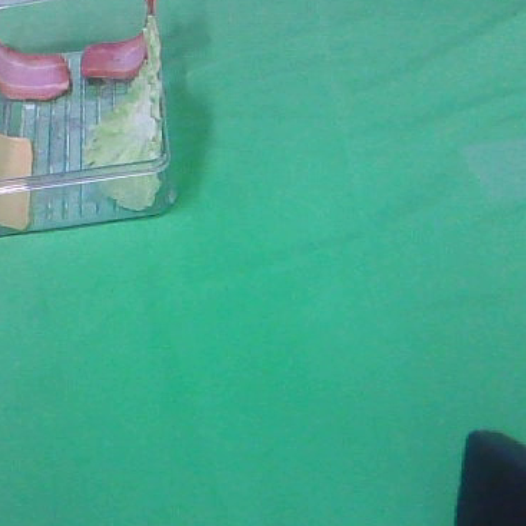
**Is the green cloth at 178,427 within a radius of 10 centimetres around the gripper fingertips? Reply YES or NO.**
NO

